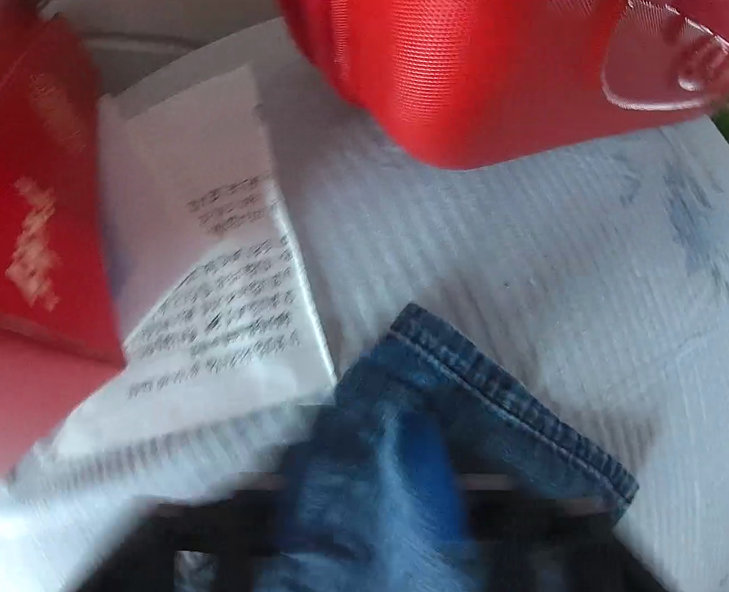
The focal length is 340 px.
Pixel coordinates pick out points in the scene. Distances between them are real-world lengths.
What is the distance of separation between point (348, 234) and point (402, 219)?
26mm

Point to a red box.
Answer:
(17,198)

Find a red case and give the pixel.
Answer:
(489, 48)

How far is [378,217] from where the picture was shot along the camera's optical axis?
0.509ft

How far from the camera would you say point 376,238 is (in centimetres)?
15.3

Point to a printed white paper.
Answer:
(211,258)

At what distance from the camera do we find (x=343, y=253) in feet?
0.497

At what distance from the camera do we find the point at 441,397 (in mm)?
124

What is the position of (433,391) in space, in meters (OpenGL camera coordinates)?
(0.026, -0.036, -0.124)

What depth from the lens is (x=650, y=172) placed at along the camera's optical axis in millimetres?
161

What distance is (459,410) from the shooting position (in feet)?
0.403

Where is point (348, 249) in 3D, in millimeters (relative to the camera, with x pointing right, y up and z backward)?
(-7, 21, -152)

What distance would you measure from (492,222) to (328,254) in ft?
0.259

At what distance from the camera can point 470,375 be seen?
12.3 centimetres

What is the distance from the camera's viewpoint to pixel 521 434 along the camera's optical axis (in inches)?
4.62
